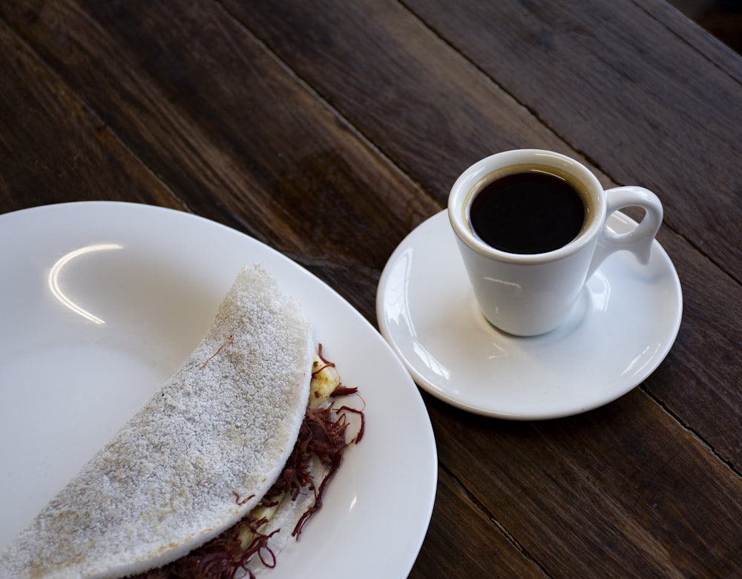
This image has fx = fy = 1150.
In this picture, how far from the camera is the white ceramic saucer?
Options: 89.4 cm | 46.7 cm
46.7 cm
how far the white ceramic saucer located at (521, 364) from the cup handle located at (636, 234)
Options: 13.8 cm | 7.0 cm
7.0 cm
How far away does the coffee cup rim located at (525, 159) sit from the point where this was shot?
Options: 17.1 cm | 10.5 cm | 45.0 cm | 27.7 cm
45.0 cm
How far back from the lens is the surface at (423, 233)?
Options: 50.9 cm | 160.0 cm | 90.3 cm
50.9 cm
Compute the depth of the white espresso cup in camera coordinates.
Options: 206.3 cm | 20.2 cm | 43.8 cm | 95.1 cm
43.8 cm
